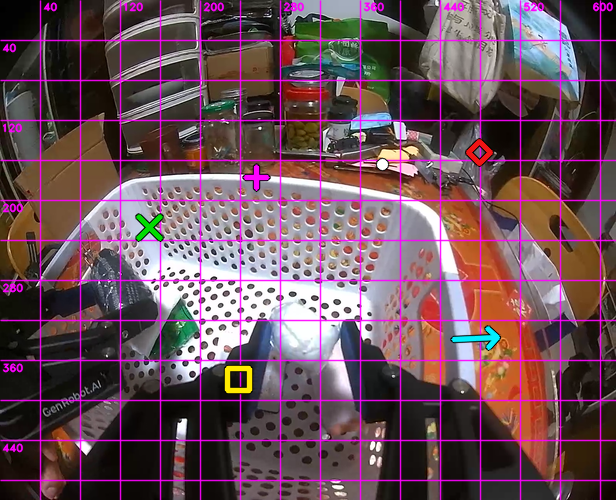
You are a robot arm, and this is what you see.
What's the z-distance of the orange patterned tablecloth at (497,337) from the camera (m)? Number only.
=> 0.219
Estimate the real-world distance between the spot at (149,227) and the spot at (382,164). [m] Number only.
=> 0.431
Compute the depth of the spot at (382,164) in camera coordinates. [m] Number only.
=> 0.437
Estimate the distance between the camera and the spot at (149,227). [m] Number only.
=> 0.236
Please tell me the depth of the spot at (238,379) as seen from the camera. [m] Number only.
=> 0.074
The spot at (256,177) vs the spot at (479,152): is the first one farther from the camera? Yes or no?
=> no
